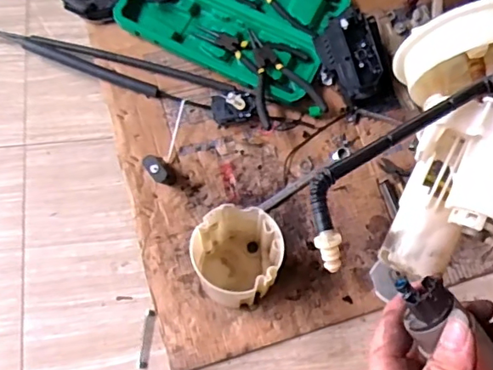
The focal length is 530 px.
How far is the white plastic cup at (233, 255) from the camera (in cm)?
63.2
